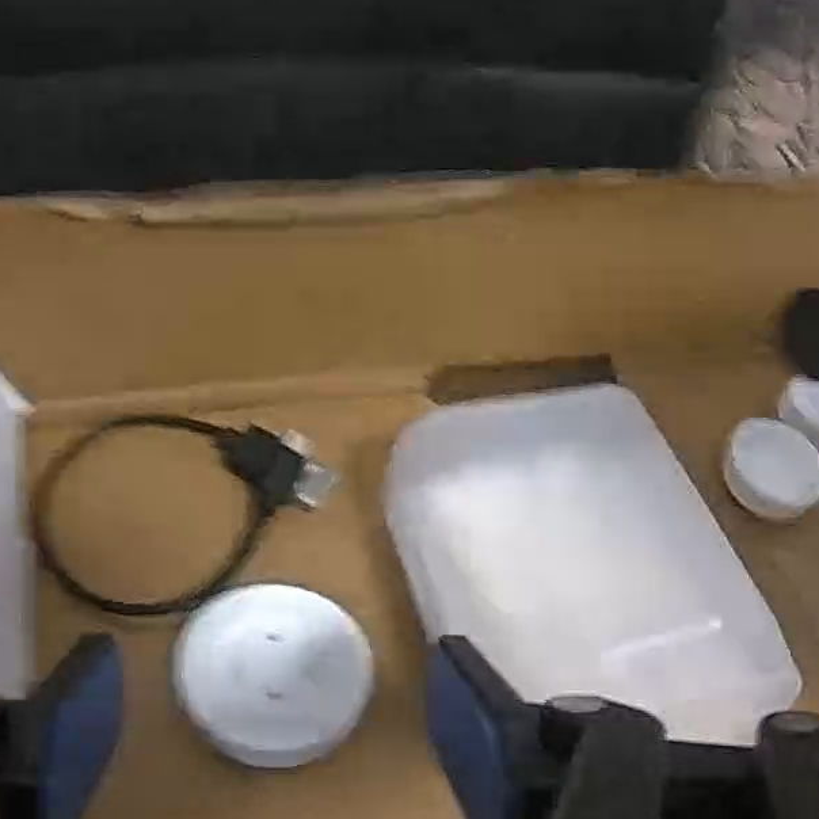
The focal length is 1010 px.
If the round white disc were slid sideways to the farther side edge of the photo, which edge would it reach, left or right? right
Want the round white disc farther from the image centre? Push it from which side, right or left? right
